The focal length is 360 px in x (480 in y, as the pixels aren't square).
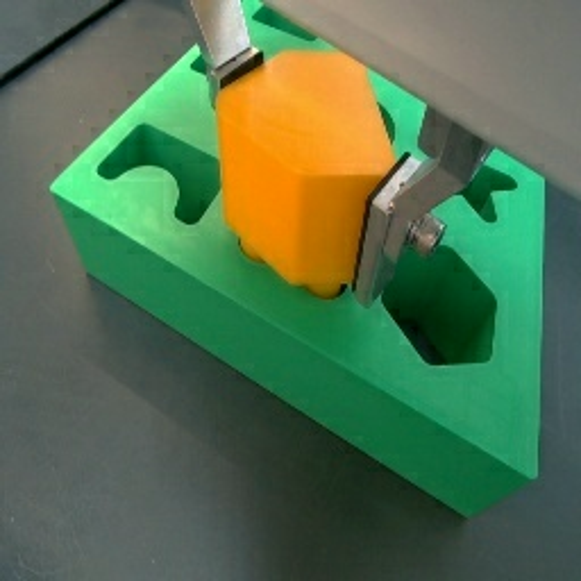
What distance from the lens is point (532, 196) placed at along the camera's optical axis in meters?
0.194

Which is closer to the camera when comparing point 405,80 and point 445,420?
point 405,80

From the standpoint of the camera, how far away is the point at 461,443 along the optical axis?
131 millimetres

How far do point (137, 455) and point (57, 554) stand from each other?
0.040 meters

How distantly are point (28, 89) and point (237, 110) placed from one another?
0.870 feet

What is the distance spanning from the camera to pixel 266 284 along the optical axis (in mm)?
154

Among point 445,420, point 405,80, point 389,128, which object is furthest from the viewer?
point 389,128

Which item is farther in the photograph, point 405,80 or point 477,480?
point 477,480

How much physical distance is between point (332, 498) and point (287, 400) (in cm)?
4.1

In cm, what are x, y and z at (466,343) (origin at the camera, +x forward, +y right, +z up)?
(18.1, 9.4, -2.1)

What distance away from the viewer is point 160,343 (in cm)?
19.3

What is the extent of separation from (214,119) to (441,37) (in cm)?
16.3

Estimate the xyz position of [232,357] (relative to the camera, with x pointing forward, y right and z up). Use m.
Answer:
(0.182, -0.026, -0.026)

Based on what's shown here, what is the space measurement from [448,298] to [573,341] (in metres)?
0.098

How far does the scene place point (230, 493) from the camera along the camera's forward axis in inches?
6.35

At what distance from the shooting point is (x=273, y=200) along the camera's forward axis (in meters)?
0.120

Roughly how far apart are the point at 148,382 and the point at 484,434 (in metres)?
0.153

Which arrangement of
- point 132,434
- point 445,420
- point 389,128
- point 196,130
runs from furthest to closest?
point 389,128 → point 196,130 → point 132,434 → point 445,420

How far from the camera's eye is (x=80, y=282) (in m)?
0.207

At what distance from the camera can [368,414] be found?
151 mm

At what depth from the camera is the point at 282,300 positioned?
0.494ft

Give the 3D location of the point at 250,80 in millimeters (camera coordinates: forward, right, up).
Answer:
(132, -12, 59)

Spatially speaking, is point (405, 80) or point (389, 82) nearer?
point (405, 80)
